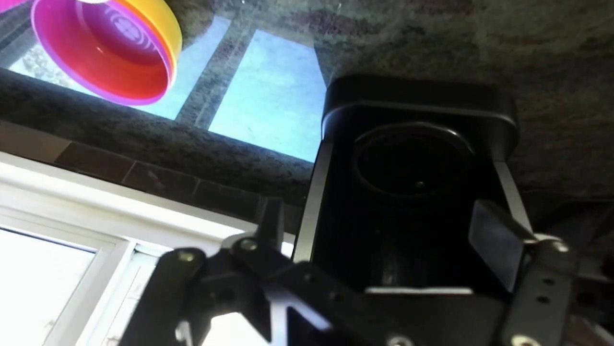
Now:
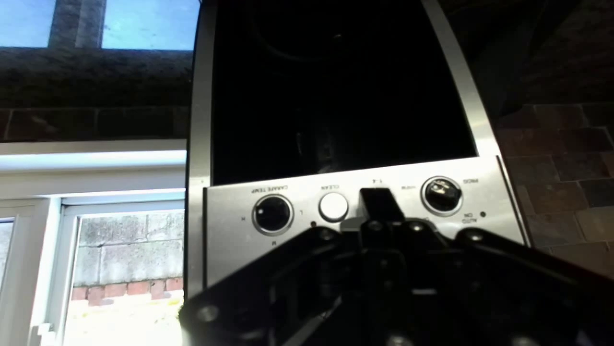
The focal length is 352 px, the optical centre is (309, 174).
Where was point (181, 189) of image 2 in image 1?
hidden
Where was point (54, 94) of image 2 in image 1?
[175, 159]
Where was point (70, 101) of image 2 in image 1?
[184, 168]
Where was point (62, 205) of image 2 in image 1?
[134, 250]
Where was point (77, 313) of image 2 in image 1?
out of view
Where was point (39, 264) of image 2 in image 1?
[99, 299]
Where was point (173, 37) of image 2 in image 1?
[293, 148]
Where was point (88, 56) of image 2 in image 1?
[222, 143]
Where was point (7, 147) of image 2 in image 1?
[124, 190]
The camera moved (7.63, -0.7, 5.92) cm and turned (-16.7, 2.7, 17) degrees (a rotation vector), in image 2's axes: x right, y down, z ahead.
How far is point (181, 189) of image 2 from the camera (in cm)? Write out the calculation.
In image 1: hidden, so can't triangulate
Depth ≈ 50.2 cm
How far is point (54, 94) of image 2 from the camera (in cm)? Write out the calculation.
In image 1: (175, 159)
Lens distortion: small
Corrected for the turn = (175, 159) rotated by (16.7, -2.7, -17) degrees = (136, 98)
Parallax in x = 136 - 54 = 82 px
Pixels from centre = 136 - 309 = -173 px
Depth = (focal length × move right - pixels from centre × move ahead) / parallax = (352 × 7.63 - (-173) × 5.92) / 82 = (2685.76 - (-1024.16)) / 82 = 3709.92 / 82 = 45.2 cm
